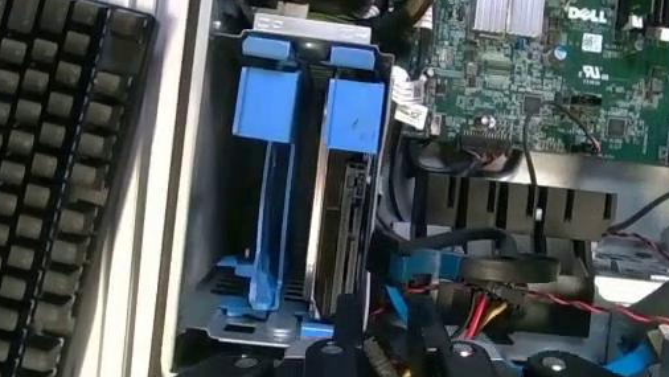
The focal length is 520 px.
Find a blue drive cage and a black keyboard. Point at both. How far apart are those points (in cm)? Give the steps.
Blue drive cage: pixel (270, 113), depth ≈ 19.7 cm
Black keyboard: pixel (19, 212), depth ≈ 31.9 cm
Difference across the image ≈ 18.2 cm
Depth difference = 31.9 - 19.7 = 12.2 cm
Distance = √(difference across the image² + depth difference²) = √(18.2² + 12.2²) = 21.9 cm
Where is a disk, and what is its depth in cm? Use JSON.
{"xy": [351, 214], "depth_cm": 20.3}
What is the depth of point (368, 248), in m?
0.205
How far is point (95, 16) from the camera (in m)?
0.317
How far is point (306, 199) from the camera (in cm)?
24.1
